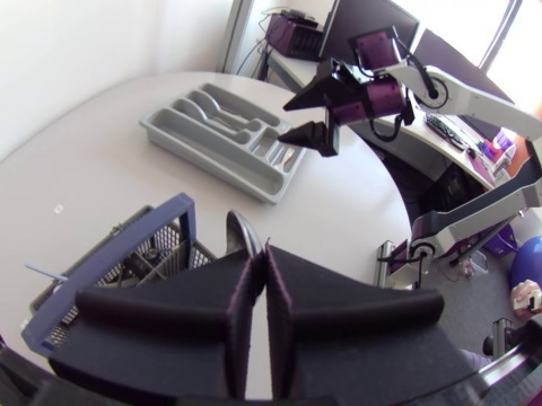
Let me know the depth of the surface at (315, 97). Measure in m. -> 0.384 m.
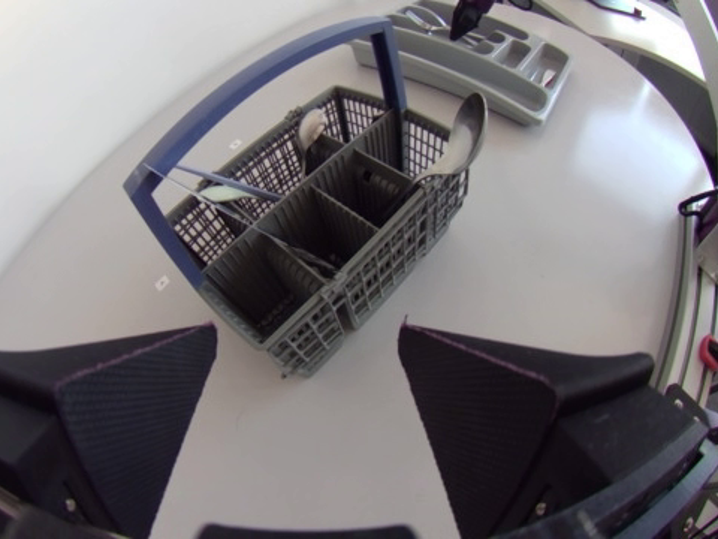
Let me know the depth of the surface at (214, 12). Measure in m. -> 0.510 m.
